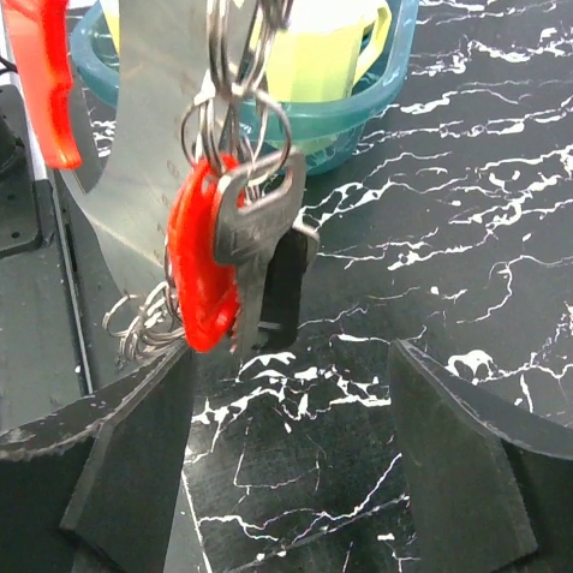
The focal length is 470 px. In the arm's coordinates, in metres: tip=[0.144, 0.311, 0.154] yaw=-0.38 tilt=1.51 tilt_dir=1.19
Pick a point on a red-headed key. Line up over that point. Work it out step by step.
Red-headed key: pixel (200, 255)
Where the gripper would land: (291, 351)
Error right in the picture ≈ -0.017 m
Error up in the picture ≈ -0.017 m (as if seen from straight overhead; perspective puts the point's pixel above the landing spot)
Picture right, in the arm's axes = (cos(yaw), sin(yaw)) = (cos(-0.38), sin(-0.38)) = (0.929, -0.371)
Picture up, in the arm's axes = (-sin(yaw), cos(yaw)) = (0.371, 0.929)
Move = error right × picture right + error up × picture up = -0.017 × (0.929, -0.371) + (-0.017) × (0.371, 0.929) = (-0.022, -0.009) m
Goal = tip + move = (0.144, 0.311) + (-0.022, -0.009) = (0.122, 0.302) m
Length of the move = √((-0.022)² + (-0.009)²) = 0.024 m
Already lined up (within 0.02 m)? 0.024 ≥ 0.02, so no
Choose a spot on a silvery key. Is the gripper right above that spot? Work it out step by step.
Silvery key: pixel (258, 219)
Where the gripper would land: (291, 351)
Error right in the picture ≈ -0.007 m
Error up in the picture ≈ -0.010 m (as if seen from straight overhead; perspective puts the point's pixel above the landing spot)
Picture right, in the arm's axes = (cos(yaw), sin(yaw)) = (cos(-0.38), sin(-0.38)) = (0.929, -0.371)
Picture up, in the arm's axes = (-sin(yaw), cos(yaw)) = (0.371, 0.929)
Move = error right × picture right + error up × picture up = -0.007 × (0.929, -0.371) + (-0.010) × (0.371, 0.929) = (-0.010, -0.007) m
Goal = tip + move = (0.144, 0.311) + (-0.010, -0.007) = (0.134, 0.304) m
Length of the move = √((-0.010)² + (-0.007)²) = 0.012 m
Lined up (within 0.02 m)? 0.012 < 0.02, so yes
